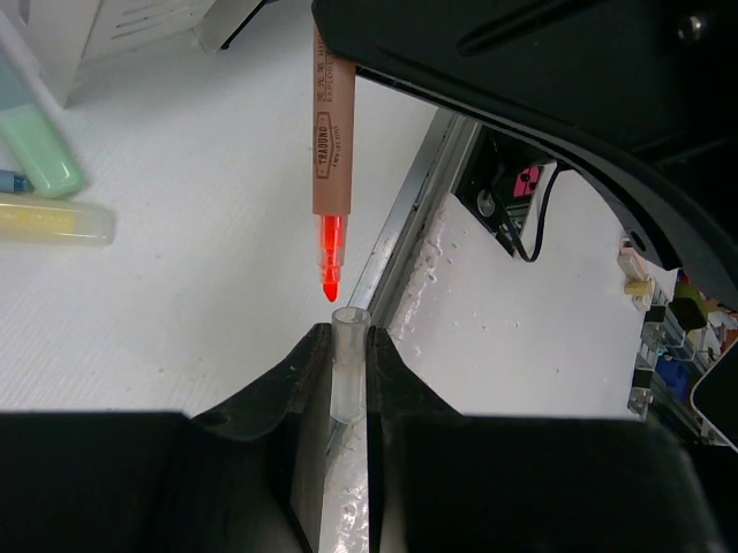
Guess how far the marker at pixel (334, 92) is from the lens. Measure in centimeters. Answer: 11.5 cm.
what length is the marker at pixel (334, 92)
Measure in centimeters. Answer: 6.7 cm.
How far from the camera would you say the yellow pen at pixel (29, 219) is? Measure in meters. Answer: 0.228 m.
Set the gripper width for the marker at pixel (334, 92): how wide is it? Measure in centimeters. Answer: 1.0 cm.
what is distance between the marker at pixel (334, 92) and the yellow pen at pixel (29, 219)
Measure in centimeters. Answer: 20.0 cm.
